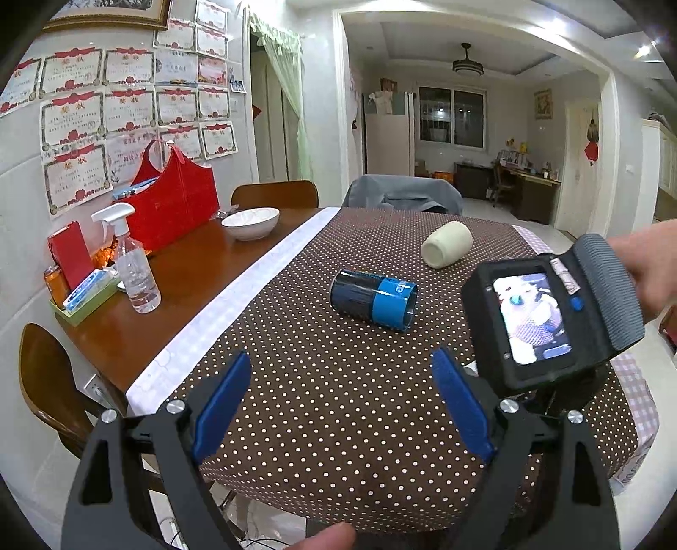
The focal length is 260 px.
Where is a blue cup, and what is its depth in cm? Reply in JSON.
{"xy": [375, 298], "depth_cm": 32.6}
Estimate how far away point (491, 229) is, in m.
0.685
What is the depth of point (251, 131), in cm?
139.4
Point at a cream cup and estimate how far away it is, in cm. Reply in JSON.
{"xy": [447, 244], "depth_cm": 45.5}
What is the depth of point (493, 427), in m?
0.063
